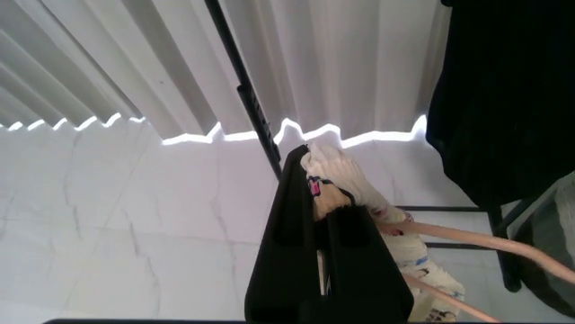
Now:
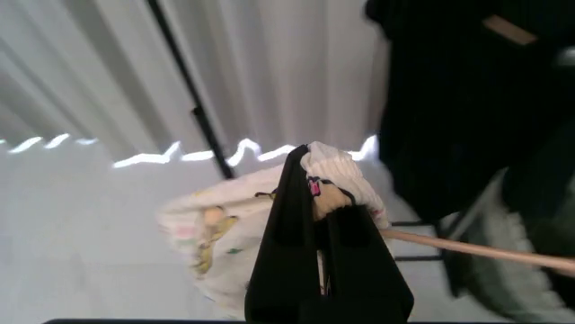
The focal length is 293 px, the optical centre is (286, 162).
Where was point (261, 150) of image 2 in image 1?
[303, 130]
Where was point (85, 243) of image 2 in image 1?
[138, 215]
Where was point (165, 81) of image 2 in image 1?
[209, 59]
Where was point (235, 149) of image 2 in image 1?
[279, 128]
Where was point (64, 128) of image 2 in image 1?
[116, 107]
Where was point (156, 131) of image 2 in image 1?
[199, 111]
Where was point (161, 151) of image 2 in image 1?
[204, 132]
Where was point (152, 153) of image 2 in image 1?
[195, 133]
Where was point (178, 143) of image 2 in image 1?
[219, 124]
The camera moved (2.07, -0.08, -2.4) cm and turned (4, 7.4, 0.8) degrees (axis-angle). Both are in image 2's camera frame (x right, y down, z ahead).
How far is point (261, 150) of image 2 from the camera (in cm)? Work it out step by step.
Same point in image 1: (303, 130)
Lens distortion: small
With the camera's turn undone = (303, 130) rotated by (-4, -7.4, -0.8) degrees = (265, 151)
Disparity in x = 265 − 261 = 4 px, too small to triangulate
Depth by eye ≈ 144.6 cm
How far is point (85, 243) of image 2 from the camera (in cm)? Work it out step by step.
Same point in image 1: (138, 215)
Lens distortion: small
With the camera's turn undone = (138, 215) rotated by (-4, -7.4, -0.8) degrees = (85, 244)
Disparity in y = 244 − 243 = 1 px, too small to triangulate
Depth by eye ≈ 125.5 cm
